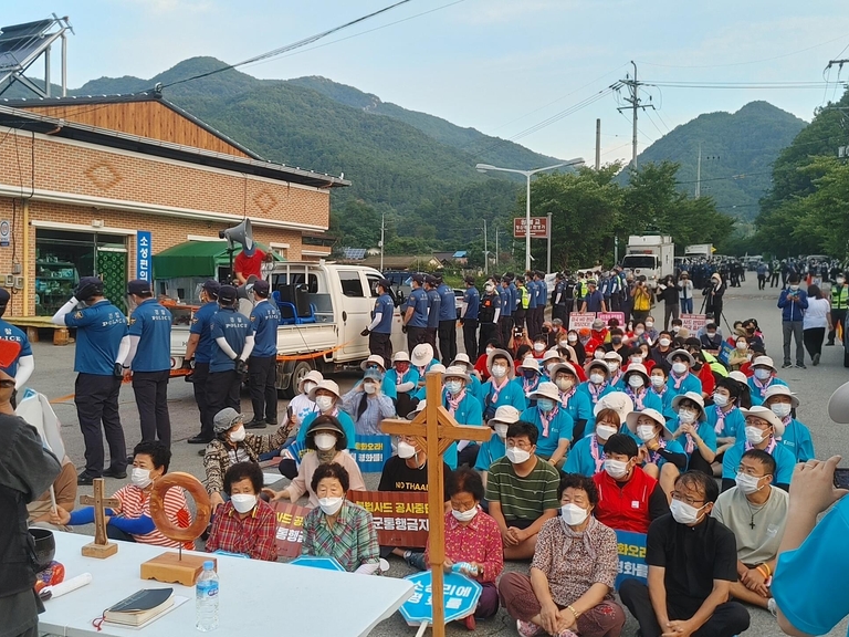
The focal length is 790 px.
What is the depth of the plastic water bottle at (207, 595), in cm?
311.9
